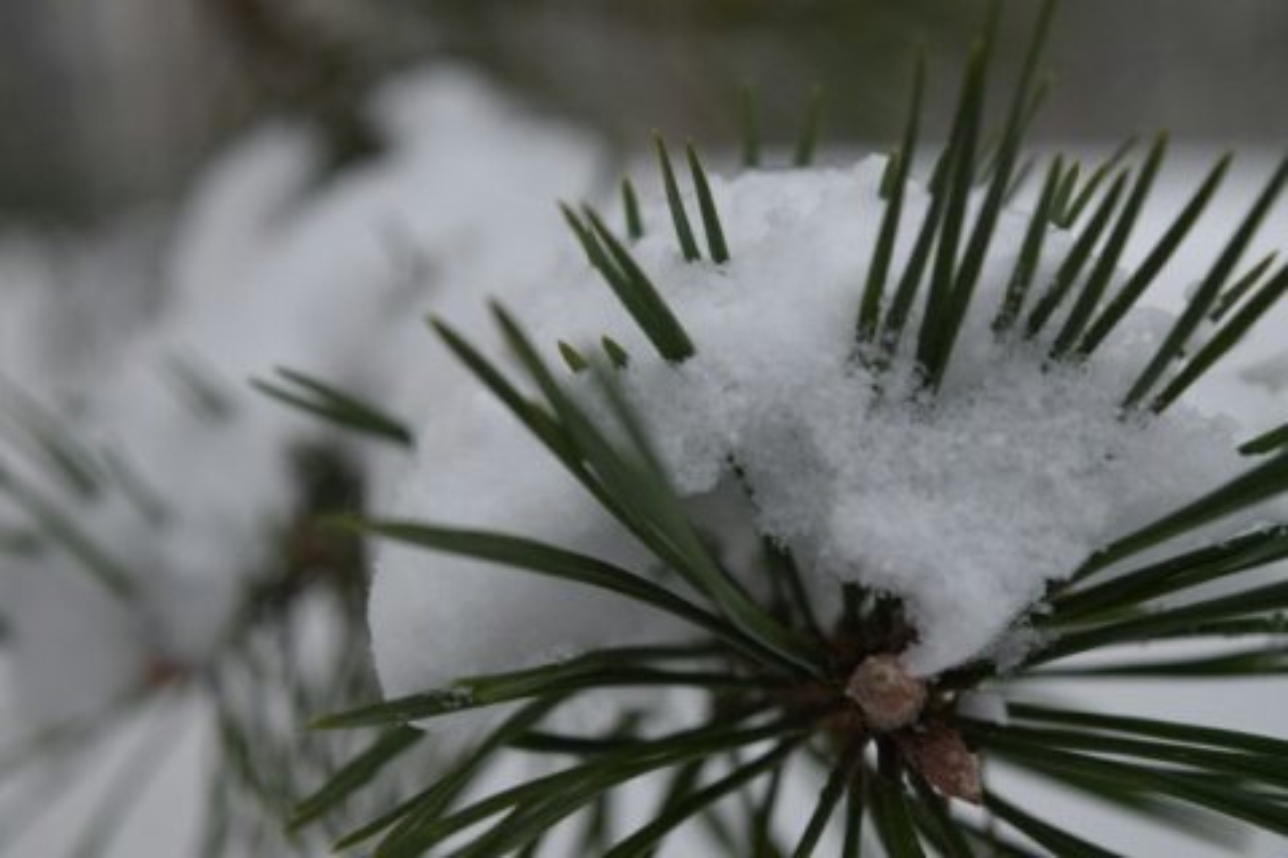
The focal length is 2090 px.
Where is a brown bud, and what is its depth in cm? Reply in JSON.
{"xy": [943, 760], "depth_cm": 18.9}
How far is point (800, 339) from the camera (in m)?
0.192
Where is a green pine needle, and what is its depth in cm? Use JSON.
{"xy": [1152, 261], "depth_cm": 17.8}
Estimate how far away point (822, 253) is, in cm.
19.7
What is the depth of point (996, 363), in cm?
18.9
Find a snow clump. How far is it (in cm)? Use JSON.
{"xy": [798, 449], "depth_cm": 19.4}
